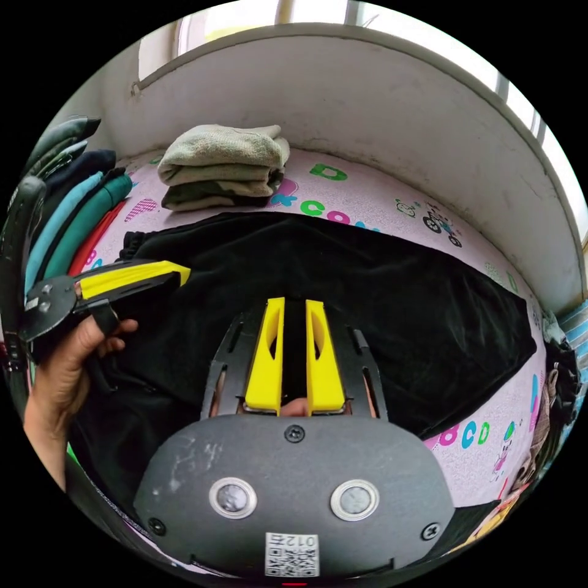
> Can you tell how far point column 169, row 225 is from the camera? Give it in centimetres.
27.8 centimetres from the camera.
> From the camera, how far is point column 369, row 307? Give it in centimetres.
Maybe 21.6 centimetres.
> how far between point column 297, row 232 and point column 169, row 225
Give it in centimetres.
~26.8 centimetres
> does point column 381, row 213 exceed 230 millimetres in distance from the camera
Yes.
